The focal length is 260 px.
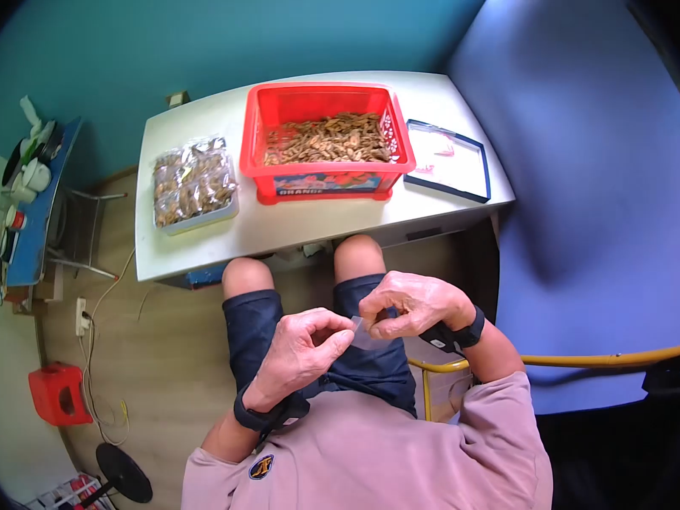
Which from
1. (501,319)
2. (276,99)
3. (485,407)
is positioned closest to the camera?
(485,407)

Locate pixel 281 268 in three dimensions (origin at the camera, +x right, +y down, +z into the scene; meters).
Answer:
(-0.175, 0.040, 0.763)

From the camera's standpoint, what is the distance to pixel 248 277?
1.462 ft

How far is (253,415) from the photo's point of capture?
0.245 m

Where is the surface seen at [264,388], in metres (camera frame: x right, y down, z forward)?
(-0.080, 0.144, 0.248)

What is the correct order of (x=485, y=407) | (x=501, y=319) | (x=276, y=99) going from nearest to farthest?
(x=485, y=407), (x=276, y=99), (x=501, y=319)

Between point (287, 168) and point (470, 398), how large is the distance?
1.524ft

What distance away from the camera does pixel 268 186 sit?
1.557ft

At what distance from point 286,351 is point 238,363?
25.2 cm

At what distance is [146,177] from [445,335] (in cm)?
69.0

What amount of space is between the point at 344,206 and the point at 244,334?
31.1 centimetres

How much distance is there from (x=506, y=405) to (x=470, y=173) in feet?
1.690

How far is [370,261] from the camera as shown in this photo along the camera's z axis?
0.476 metres

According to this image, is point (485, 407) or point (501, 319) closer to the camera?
point (485, 407)

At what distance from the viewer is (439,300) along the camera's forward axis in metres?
0.273

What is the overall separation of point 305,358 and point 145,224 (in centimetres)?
47.9

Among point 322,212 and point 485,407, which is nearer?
point 485,407

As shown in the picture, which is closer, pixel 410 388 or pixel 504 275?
pixel 410 388

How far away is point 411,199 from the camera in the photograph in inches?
21.23

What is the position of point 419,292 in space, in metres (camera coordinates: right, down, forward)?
(0.087, 0.041, 0.276)

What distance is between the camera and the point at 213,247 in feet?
1.561

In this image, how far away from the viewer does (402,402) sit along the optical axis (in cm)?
42.6

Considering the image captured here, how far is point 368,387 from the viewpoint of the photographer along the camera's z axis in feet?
1.454
